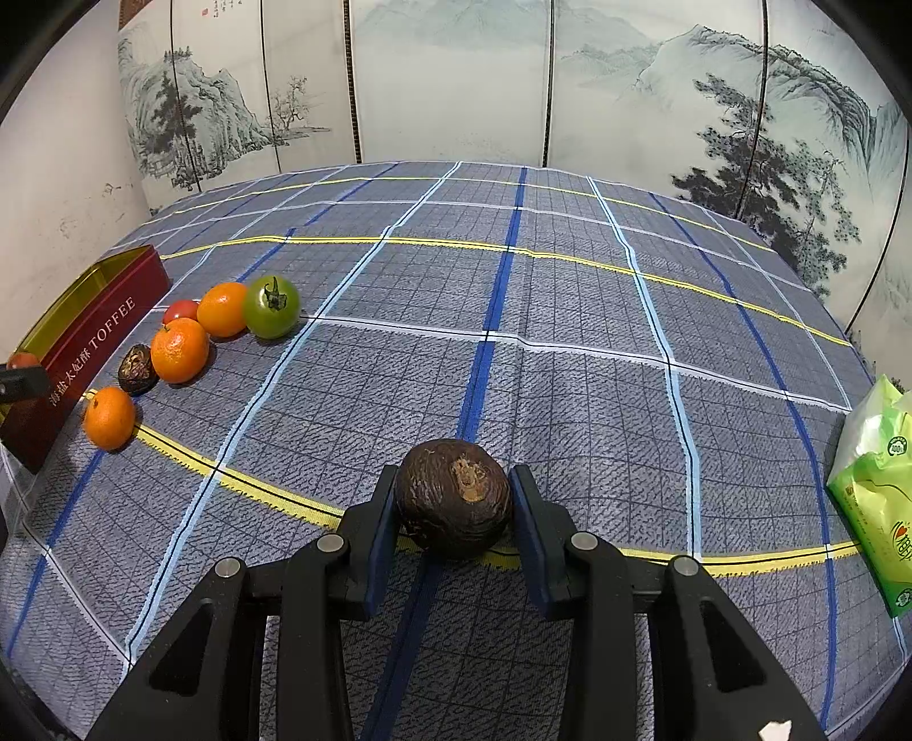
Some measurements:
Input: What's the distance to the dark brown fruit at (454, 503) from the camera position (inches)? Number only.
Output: 4
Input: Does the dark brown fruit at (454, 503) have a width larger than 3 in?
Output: No
